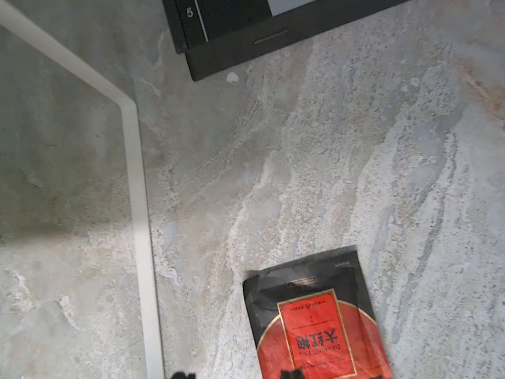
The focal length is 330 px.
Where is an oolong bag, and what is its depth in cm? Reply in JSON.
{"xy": [313, 321], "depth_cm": 21.6}
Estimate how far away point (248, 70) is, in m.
0.23
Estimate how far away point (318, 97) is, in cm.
22.8
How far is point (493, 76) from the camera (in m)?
0.22
